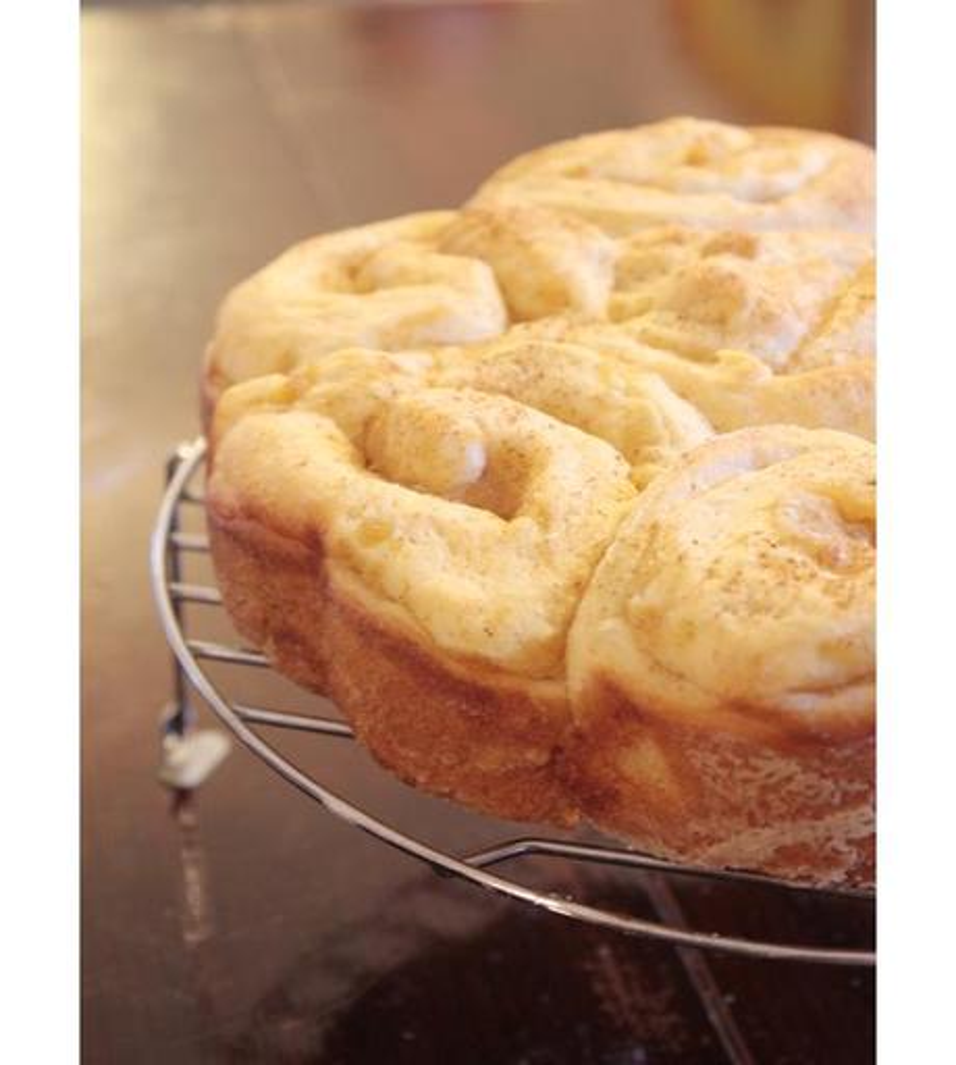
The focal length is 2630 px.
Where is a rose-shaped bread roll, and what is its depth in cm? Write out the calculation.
Position in the image: (736, 660)
Edges: (711, 864), (765, 427)
Size in pixels = √((765 − 711)² + (864 − 427)²) = 440 px
True size ≈ 9.0 cm
Depth = focal length × true size / size in pixels = 2630 × 9.0 / 440 = 53.8 cm
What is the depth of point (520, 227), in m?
0.702
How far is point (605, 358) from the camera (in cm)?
63.4
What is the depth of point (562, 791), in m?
0.570
